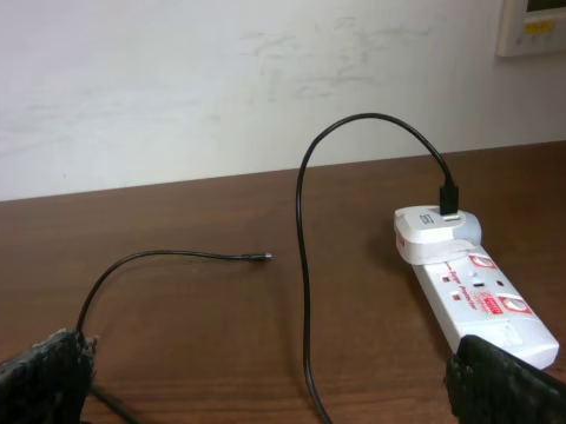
Is it more than 990 mm from the camera to the surface at x=21, y=250? No.
the camera and the surface at x=147, y=211 less than 230 mm apart? No.
The surface at x=321, y=59 or the surface at x=333, y=405, farther from camera? Answer in a sentence. It would be the surface at x=321, y=59.
